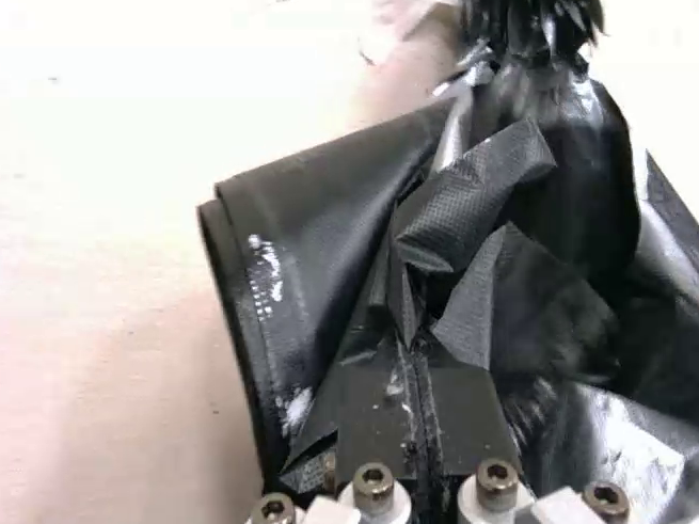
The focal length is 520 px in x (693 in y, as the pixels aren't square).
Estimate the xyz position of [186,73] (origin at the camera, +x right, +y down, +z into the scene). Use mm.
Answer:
(-65, -56, 214)

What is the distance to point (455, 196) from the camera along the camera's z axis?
0.16 meters

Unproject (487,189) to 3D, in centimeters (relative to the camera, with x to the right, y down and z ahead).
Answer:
(4.3, -1.7, 16.1)

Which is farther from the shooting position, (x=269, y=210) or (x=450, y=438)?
(x=269, y=210)

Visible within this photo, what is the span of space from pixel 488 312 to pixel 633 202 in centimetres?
6.5

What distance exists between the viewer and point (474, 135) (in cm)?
18.8

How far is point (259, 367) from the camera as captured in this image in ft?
0.46

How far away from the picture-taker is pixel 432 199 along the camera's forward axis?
0.16 m

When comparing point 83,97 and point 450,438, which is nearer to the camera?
point 450,438

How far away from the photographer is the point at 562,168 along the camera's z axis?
0.18 meters

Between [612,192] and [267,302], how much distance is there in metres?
0.12

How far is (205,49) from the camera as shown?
8.55 inches

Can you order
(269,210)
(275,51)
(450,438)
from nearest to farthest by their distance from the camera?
(450,438) → (269,210) → (275,51)

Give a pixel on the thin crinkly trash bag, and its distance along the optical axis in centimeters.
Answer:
(327, 237), 15.5 centimeters

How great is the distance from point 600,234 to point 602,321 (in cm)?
2.4

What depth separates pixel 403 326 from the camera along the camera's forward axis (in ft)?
0.47

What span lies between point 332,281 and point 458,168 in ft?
0.15

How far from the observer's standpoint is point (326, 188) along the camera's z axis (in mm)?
161
